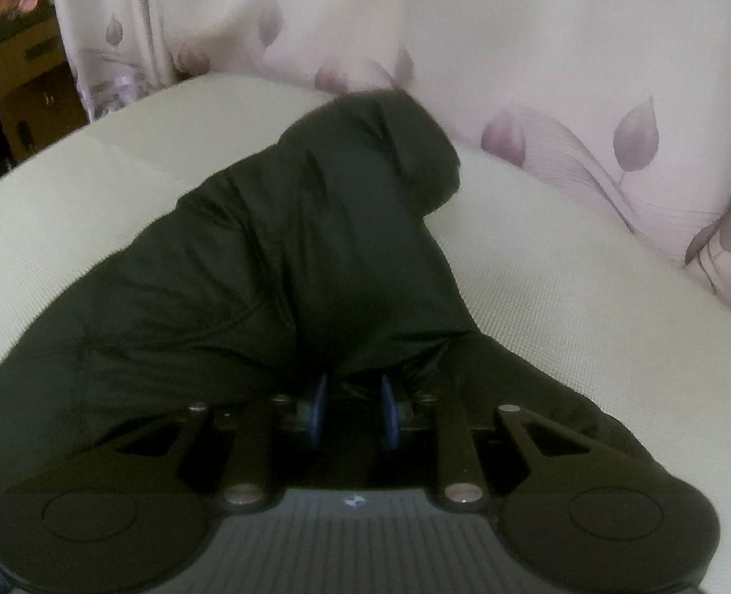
the cream cushion at pixel x=583, y=301 depth estimate: 278 mm.
direct distance the spot at x=248, y=89–the cream cushion at pixel x=583, y=301: 550 mm.
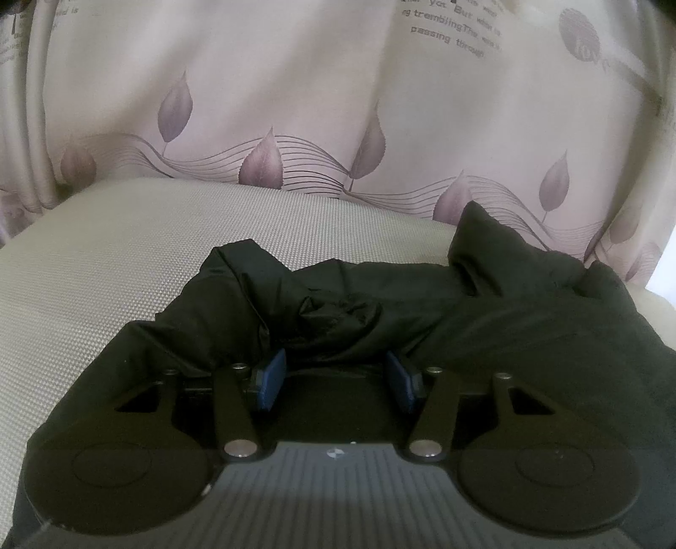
the spot at x=420, y=170 depth estimate: 341 mm.
direct distance the spot at x=587, y=231–the curtain at pixel x=295, y=106: 477 mm.
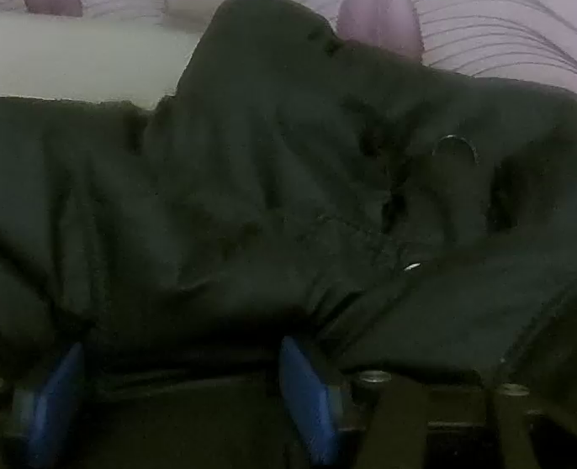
the spot at x=354, y=92 depth estimate: 209 mm.
direct distance the spot at x=24, y=27–the spot at x=66, y=5: 43 mm.
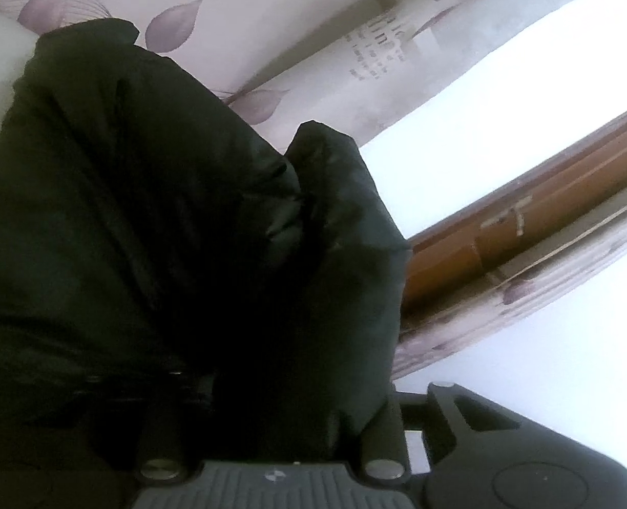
the brown wooden bed rail at pixel x=534, y=213 depth estimate: 1146 mm.
direct distance the spot at x=505, y=165–the brown wooden bed rail at pixel x=534, y=213: 347 mm.
